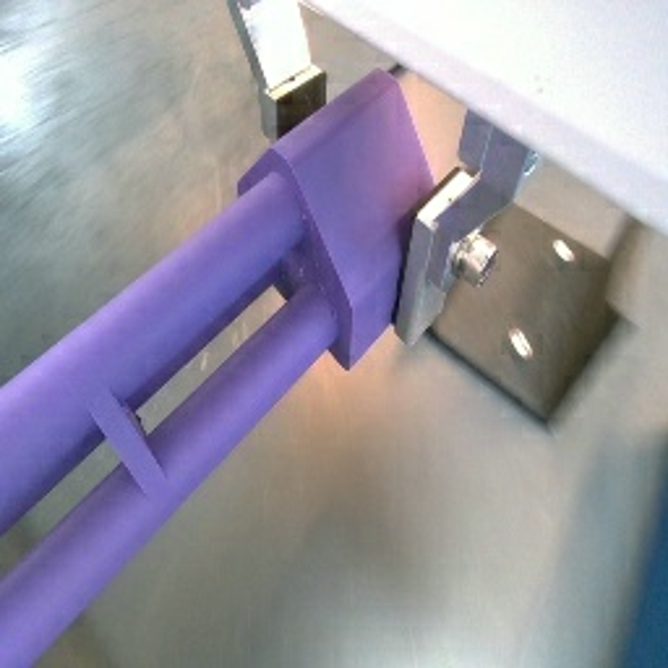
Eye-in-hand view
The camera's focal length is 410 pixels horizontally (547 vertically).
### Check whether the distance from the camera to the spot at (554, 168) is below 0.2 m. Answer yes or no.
no

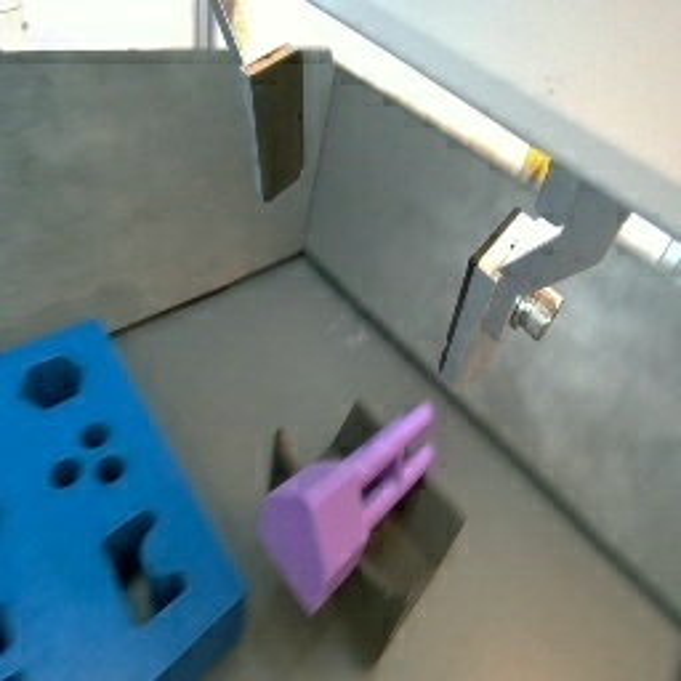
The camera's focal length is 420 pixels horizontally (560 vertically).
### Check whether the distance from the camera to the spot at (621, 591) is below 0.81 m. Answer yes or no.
yes

